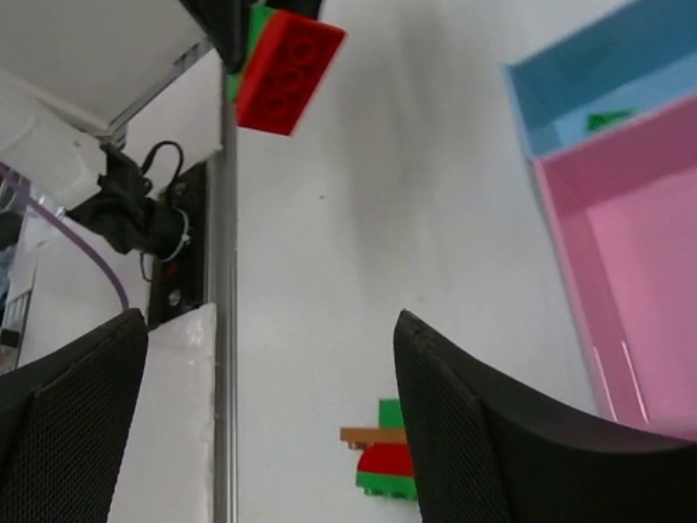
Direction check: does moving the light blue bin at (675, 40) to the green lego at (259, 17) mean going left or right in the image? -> left
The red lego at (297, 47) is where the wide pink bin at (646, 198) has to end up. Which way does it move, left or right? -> left
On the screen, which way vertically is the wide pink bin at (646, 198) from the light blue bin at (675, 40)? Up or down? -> down
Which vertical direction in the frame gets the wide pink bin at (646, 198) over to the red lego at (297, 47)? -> up
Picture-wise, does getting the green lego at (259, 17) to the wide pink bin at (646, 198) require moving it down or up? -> down
